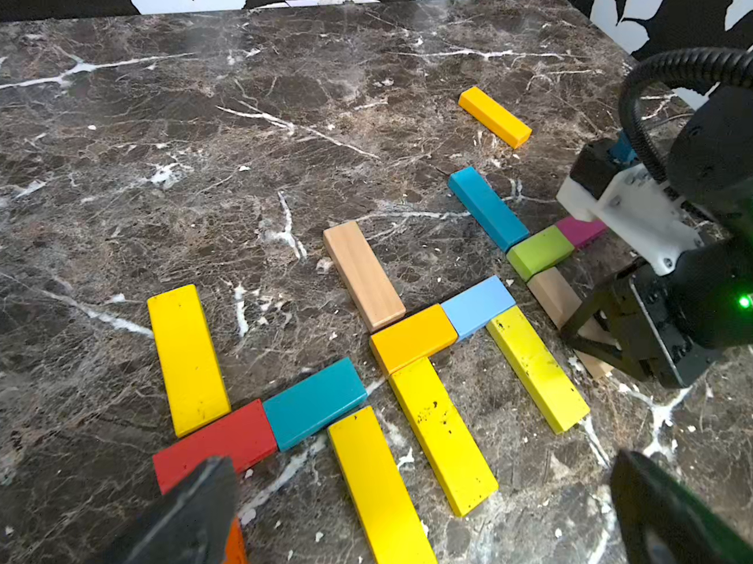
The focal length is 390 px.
Relative to the jaws, the side-to-side position of the light blue block is 5 cm to the right.
The along-axis distance from the fingertips to the light blue block works out to 20 cm.
